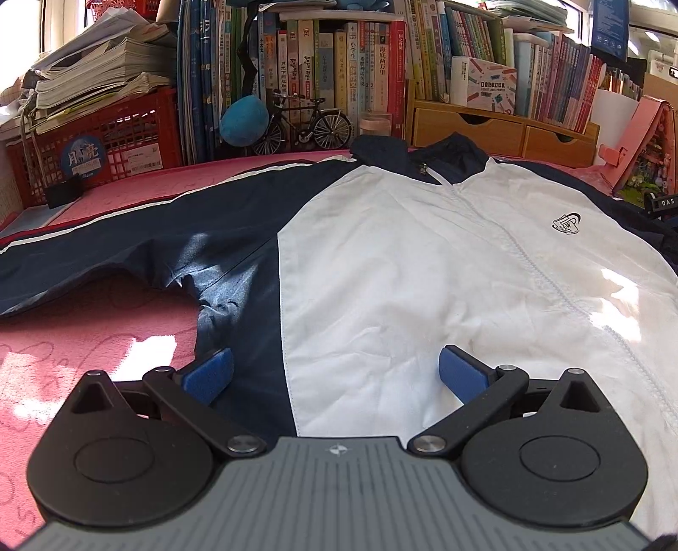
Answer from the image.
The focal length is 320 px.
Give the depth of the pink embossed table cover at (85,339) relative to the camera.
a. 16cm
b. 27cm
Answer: a. 16cm
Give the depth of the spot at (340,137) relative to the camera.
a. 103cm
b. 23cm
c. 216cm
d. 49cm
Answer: d. 49cm
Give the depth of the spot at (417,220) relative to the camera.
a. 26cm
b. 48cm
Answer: a. 26cm
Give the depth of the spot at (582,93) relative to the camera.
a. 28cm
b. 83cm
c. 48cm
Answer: c. 48cm
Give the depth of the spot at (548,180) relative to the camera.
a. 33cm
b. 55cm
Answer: a. 33cm
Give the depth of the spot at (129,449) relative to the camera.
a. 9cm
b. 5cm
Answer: b. 5cm
